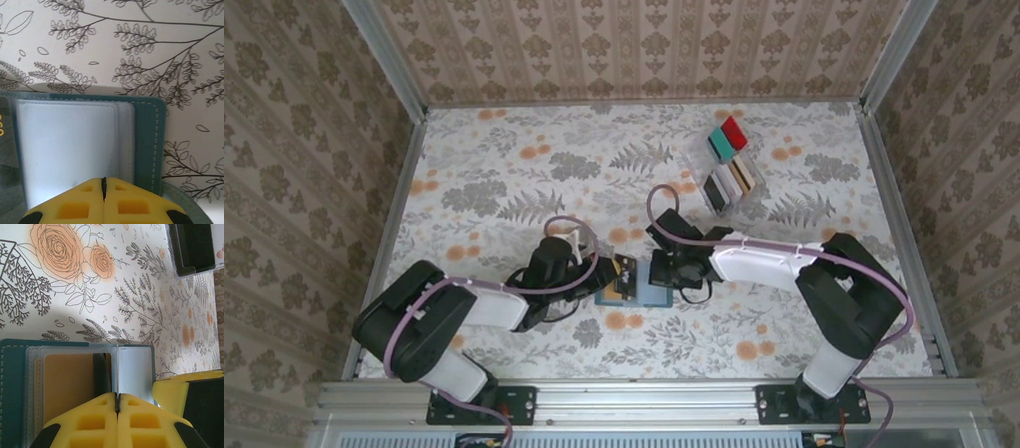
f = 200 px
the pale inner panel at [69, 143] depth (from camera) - 9.4 centimeters
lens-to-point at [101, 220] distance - 5.9 centimeters
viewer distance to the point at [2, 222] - 10.2 centimeters
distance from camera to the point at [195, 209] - 9.3 centimeters
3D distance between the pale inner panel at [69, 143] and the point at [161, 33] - 6.4 centimeters
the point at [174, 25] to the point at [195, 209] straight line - 8.3 centimeters
